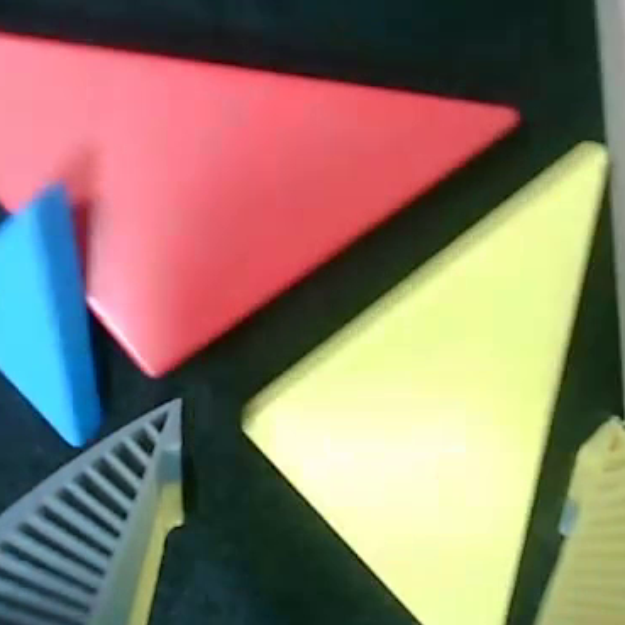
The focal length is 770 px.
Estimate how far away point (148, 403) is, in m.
0.13
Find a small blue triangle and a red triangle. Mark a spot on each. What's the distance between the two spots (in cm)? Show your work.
Small blue triangle: pixel (14, 295), depth ~ 11.5 cm
Red triangle: pixel (221, 180), depth ~ 11.4 cm
Gap across the image ~ 3.5 cm
Depth gap = 11.5 - 11.4 = 0.1 cm
Total distance = sqrt(gap across the image**2 + depth gap**2) = sqrt(3.5**2 + 0.1**2) = 3.5 cm
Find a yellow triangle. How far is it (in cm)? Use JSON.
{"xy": [409, 427], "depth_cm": 12.6}
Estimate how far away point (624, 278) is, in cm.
11.9
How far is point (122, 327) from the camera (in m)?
0.12
